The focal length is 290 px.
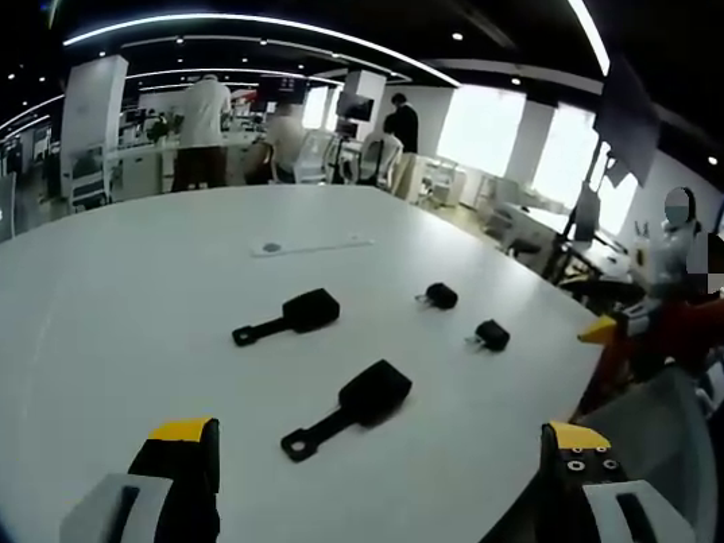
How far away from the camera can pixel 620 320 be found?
22.3 centimetres

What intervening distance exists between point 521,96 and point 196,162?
4.75 m

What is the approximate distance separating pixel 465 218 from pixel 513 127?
191.3 cm

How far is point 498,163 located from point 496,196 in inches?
93.89

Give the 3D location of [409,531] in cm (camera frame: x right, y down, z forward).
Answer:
(3.8, 22.5, 16.7)

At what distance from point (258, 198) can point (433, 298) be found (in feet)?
2.20

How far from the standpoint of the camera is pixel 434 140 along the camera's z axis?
16.647ft

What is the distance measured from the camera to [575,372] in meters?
0.38

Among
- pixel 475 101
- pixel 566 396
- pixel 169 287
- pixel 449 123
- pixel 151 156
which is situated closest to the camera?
pixel 566 396

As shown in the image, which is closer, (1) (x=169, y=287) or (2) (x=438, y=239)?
(1) (x=169, y=287)

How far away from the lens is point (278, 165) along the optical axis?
9.007 ft

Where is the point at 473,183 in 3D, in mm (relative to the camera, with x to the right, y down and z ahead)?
(1889, -1523, 4453)

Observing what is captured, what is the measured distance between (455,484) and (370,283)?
374mm

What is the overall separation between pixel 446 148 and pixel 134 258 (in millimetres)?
5370

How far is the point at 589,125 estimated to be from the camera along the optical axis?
2791 millimetres

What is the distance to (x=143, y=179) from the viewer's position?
2.34 m

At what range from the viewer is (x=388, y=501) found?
0.638 ft

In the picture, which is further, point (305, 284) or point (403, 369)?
point (305, 284)

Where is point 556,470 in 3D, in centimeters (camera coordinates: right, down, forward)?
(6.1, 6.2, 5.8)

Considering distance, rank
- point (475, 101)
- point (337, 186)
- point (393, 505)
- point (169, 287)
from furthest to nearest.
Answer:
point (475, 101)
point (337, 186)
point (169, 287)
point (393, 505)

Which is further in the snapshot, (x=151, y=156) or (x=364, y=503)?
(x=151, y=156)

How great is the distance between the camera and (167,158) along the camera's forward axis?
2.45m

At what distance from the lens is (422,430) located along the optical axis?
27.1cm
